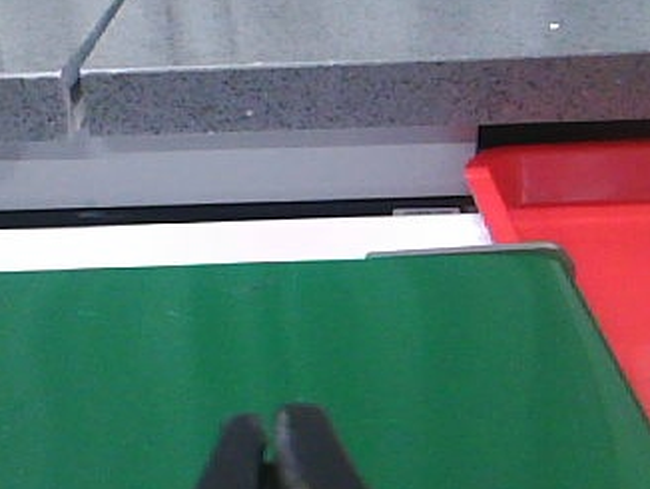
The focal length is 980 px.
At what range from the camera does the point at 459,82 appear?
1.708 ft

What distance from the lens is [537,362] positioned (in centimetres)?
32.3

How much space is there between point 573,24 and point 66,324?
13.86 inches

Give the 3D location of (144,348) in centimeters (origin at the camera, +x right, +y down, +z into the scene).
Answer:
(-6.1, 3.5, 33.2)

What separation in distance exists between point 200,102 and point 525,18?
0.646 ft

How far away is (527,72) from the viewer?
519mm

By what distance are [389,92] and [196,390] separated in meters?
0.258

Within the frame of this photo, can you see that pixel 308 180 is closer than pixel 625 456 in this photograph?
No

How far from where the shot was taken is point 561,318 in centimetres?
34.6

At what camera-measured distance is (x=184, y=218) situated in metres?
0.572

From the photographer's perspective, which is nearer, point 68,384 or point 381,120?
point 68,384

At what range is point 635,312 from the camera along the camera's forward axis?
0.473 m

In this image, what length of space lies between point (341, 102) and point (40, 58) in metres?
0.168

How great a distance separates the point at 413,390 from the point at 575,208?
28.2 cm

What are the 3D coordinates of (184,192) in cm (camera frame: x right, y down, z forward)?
(-8.2, -3.0, 56.5)

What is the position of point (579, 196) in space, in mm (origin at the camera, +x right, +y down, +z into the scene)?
(142, -27, 561)

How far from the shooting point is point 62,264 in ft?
1.731

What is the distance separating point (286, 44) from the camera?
1.783 feet

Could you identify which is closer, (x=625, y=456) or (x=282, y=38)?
(x=625, y=456)

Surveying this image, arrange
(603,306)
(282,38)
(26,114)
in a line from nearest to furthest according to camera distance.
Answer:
(603,306) < (26,114) < (282,38)

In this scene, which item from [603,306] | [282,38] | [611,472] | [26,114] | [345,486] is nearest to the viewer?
[345,486]

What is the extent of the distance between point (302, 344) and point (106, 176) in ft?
0.858

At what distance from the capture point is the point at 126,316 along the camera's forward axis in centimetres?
34.9
